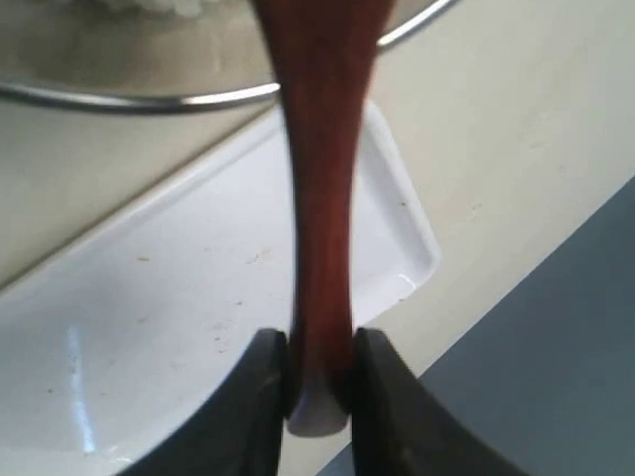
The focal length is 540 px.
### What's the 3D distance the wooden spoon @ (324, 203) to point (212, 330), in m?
Best guess: 0.193 m.

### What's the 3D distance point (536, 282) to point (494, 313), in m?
Best guess: 0.044 m.

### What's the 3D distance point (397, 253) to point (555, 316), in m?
Best guess: 0.214 m.

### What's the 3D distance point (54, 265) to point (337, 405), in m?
Best guess: 0.119 m.

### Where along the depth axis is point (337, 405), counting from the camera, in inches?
About 4.5 in from the camera.

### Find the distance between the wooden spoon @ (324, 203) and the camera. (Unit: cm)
Somewhere near 9.0 cm.

